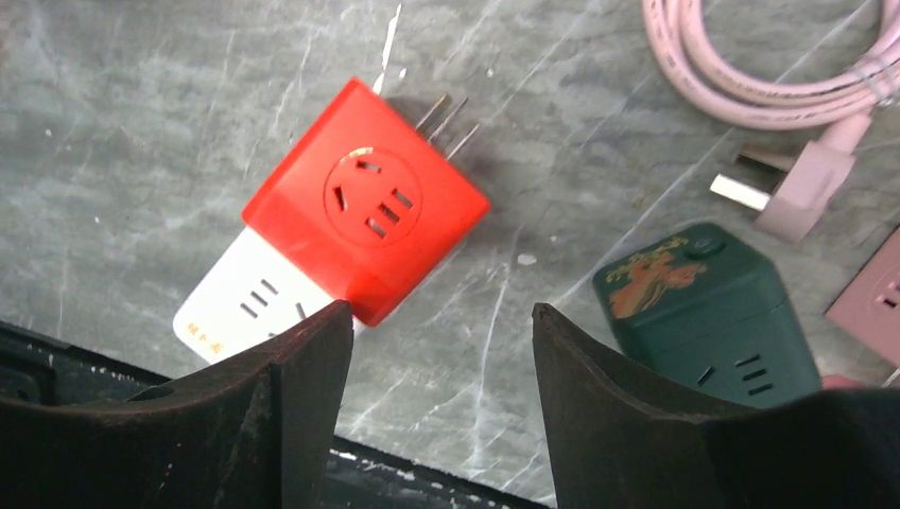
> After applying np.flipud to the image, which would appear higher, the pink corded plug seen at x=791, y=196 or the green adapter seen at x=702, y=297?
the green adapter
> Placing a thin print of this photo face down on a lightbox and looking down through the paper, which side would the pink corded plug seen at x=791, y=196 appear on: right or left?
left
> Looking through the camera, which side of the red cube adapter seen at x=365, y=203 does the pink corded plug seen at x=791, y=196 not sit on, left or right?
left
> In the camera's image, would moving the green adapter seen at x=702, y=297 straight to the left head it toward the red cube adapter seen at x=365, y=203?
yes
